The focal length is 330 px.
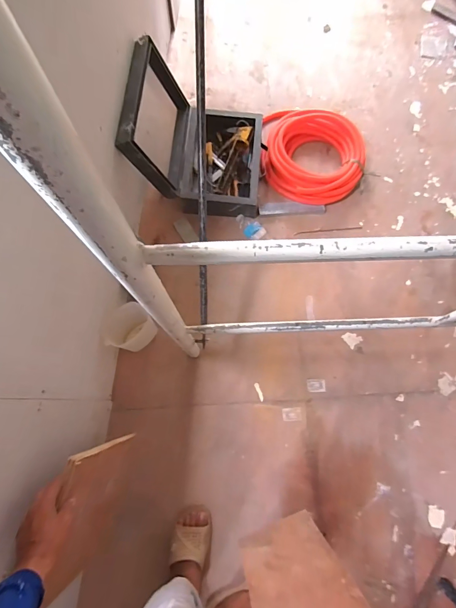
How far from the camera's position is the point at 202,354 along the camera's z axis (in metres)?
1.144

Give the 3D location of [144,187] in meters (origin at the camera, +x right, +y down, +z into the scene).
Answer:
(-0.322, -0.447, 1.268)

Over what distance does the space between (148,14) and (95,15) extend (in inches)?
23.53

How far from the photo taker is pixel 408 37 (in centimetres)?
160.2

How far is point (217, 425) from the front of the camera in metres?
1.104

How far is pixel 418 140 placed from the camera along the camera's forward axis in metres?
1.414

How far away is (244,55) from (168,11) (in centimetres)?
38.5

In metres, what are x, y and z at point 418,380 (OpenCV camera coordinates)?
(0.673, 0.270, 1.166)

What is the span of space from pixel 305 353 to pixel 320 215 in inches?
21.67

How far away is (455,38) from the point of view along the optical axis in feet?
5.255

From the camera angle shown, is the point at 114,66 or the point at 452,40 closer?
the point at 114,66

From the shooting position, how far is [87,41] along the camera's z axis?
755mm

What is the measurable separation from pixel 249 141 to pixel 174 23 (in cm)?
83.1

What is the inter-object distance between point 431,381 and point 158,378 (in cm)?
96.1

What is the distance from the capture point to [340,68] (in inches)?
61.31

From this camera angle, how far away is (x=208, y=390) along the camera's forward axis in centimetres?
112.7

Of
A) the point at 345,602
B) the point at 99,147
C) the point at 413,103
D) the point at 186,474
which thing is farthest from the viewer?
the point at 413,103

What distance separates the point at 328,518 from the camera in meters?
1.026

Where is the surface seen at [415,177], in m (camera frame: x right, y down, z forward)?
(0.779, -0.528, 1.372)

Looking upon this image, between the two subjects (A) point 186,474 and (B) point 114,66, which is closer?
(B) point 114,66

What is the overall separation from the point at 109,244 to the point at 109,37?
0.913m

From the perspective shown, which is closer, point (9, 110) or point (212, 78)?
point (9, 110)

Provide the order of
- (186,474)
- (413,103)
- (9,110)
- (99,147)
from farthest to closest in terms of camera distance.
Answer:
(413,103) → (186,474) → (99,147) → (9,110)
